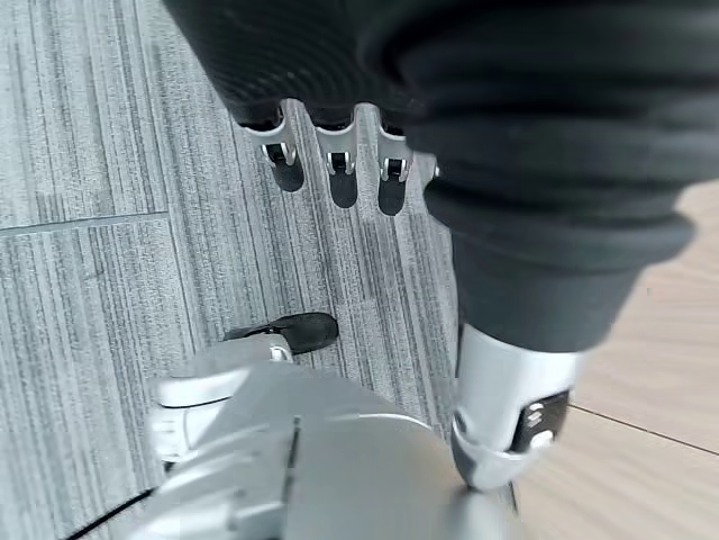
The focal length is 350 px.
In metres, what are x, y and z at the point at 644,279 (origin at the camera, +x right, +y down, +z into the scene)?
(0.293, -0.011, 0.373)

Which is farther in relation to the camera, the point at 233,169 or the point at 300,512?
the point at 233,169

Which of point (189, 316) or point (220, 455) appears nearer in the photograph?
point (220, 455)

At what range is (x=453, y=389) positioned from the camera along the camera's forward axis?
0.661 metres

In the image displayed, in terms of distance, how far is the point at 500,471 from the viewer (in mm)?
88

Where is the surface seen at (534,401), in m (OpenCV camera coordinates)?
(0.036, 0.024, 0.075)

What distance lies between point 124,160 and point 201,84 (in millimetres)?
171

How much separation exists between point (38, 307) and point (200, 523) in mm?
588

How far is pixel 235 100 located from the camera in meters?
0.100

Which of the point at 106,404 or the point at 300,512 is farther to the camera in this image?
the point at 106,404

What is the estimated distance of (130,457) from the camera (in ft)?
1.726

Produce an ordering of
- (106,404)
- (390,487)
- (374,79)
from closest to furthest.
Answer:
(374,79), (390,487), (106,404)

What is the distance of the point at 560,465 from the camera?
1.784 ft

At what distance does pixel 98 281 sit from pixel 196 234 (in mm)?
153

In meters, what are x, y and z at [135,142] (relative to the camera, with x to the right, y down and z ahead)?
(-0.355, -0.226, 0.542)

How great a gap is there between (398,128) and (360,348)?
0.504 meters

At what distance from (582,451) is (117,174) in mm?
791

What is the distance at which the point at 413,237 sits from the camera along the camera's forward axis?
64.9 centimetres

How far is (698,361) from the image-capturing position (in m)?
0.339

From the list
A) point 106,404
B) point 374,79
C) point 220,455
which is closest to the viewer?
point 374,79

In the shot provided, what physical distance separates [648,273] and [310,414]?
0.392m

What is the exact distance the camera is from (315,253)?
1.980 feet

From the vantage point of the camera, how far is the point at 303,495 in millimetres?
100
